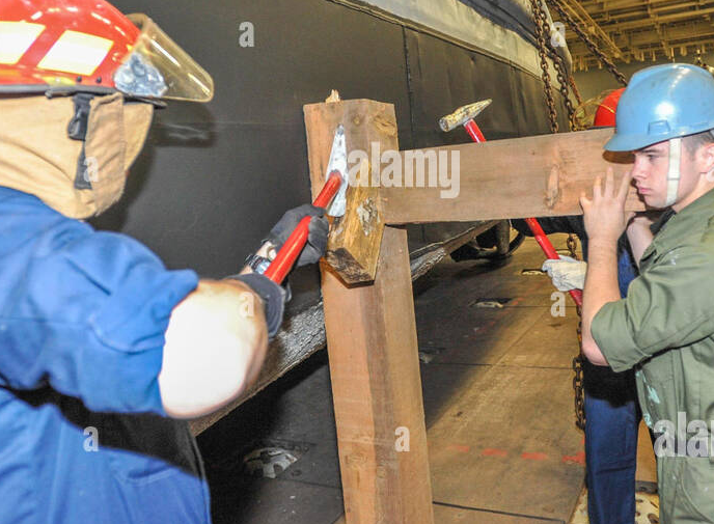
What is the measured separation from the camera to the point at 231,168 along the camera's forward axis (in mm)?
2130

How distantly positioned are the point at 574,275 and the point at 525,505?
1722mm

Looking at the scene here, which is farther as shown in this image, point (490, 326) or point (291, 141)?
point (490, 326)

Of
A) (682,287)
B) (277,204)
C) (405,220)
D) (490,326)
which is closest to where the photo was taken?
(682,287)

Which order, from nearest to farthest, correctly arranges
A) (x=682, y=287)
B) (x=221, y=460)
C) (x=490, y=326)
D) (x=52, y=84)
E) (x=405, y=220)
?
(x=52, y=84) → (x=682, y=287) → (x=405, y=220) → (x=221, y=460) → (x=490, y=326)

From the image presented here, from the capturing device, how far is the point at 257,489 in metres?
3.82

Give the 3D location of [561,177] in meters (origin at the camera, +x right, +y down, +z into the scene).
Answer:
(0.54, -0.22, 1.62)

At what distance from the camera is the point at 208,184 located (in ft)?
6.70

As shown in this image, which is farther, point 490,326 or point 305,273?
point 490,326

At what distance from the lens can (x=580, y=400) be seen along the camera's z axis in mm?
2947

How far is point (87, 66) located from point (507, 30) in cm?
555

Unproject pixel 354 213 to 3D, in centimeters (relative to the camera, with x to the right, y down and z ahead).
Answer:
(0, -14, 174)

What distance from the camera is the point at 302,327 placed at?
8.03ft

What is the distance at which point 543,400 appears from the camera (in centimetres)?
452

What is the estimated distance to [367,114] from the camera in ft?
5.85

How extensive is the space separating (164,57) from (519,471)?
306 centimetres

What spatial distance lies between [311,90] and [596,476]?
191 centimetres

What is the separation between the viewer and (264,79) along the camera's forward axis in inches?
90.3

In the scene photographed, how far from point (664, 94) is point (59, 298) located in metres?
1.41

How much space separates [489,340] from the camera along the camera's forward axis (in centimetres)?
601

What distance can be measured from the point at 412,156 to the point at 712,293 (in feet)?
2.83

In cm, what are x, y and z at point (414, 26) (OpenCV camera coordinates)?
(34, -138, 364)

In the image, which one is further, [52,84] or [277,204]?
[277,204]
